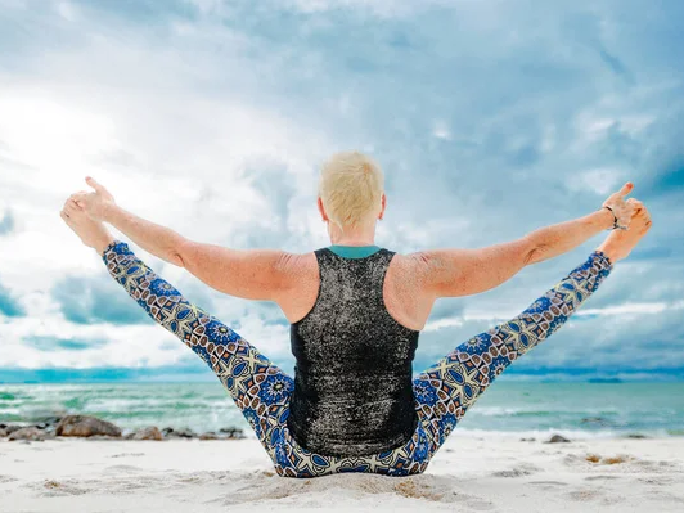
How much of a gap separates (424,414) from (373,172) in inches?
49.0

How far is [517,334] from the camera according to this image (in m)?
3.37

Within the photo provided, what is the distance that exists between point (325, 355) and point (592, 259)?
1.80m

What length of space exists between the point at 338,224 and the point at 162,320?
1.13 metres

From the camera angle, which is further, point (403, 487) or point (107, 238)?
point (107, 238)

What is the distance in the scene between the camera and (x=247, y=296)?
9.90 ft

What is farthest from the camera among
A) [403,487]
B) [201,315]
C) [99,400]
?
[99,400]

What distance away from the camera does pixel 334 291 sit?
9.39 ft

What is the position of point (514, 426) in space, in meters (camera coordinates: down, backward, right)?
(3.45, -12.79, 3.51)

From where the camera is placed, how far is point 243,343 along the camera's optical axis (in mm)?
3315

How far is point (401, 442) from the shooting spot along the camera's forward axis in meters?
3.05

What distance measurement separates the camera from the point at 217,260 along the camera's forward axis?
3019 mm

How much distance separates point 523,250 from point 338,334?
1.06m

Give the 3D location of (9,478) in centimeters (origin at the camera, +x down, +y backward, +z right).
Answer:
(131, -378, -195)

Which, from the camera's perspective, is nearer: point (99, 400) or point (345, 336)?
point (345, 336)

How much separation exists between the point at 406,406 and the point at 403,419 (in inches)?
2.5

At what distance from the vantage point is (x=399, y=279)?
2.91 metres

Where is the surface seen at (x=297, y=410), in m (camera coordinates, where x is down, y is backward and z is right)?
(0.74, -3.04, -0.21)

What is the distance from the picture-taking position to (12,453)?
5423 mm

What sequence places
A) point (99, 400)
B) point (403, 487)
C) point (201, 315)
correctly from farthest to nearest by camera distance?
point (99, 400), point (201, 315), point (403, 487)

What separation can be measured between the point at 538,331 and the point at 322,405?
1273 mm

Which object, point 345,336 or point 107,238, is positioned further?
point 107,238

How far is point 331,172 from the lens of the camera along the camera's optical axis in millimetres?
2993
